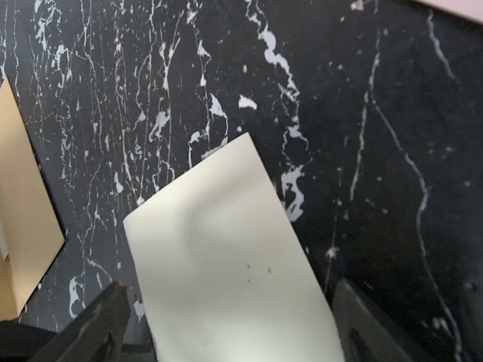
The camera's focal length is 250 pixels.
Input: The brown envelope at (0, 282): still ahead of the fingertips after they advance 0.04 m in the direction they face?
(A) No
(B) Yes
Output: B
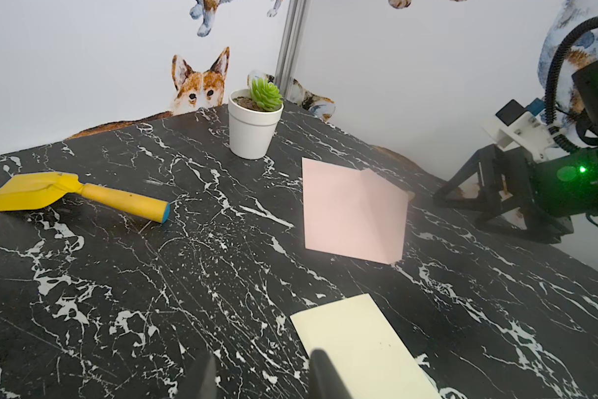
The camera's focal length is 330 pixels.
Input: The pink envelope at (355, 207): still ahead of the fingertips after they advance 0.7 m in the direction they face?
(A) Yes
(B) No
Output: B
